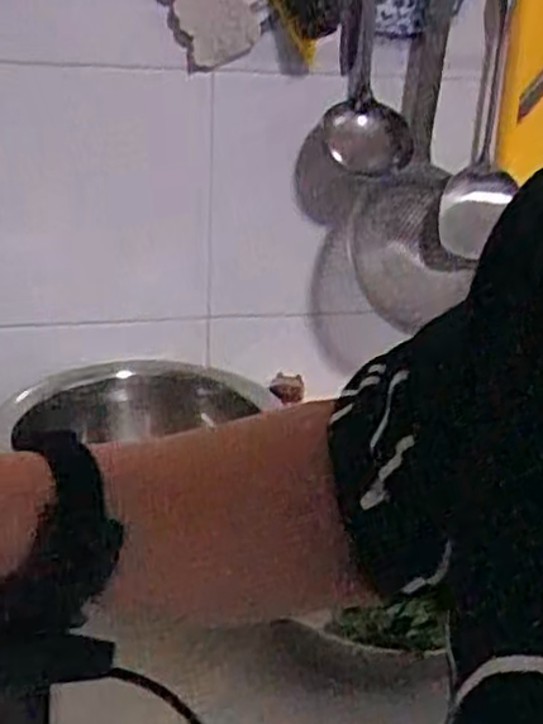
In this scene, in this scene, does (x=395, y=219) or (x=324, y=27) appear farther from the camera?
(x=395, y=219)

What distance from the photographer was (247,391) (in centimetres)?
91.2

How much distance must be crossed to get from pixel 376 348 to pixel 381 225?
14.3 centimetres

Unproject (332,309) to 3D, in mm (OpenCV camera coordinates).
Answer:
(67, -58, 967)

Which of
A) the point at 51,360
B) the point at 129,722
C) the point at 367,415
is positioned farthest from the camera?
the point at 51,360

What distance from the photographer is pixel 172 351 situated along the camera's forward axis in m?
0.939

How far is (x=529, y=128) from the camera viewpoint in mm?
914

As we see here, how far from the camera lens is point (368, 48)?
85.6 cm

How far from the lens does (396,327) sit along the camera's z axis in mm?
993

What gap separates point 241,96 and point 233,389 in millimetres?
293

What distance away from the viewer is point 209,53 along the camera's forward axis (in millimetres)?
831

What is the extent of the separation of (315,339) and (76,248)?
0.912ft

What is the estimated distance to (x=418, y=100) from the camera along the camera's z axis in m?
0.872

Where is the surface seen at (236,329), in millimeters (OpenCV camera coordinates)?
(-38, -35, 949)

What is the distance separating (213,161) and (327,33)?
6.78 inches

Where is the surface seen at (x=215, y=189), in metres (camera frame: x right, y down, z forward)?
(-0.059, -0.185, 0.938)

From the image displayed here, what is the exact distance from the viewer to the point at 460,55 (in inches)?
34.63

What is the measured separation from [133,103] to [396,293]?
35.1 centimetres

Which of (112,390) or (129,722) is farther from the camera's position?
(112,390)

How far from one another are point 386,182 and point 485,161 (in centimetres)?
11.2

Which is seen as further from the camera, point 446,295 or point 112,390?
point 446,295

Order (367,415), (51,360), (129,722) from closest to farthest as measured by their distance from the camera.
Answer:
(367,415)
(129,722)
(51,360)

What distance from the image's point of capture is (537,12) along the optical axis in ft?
2.840
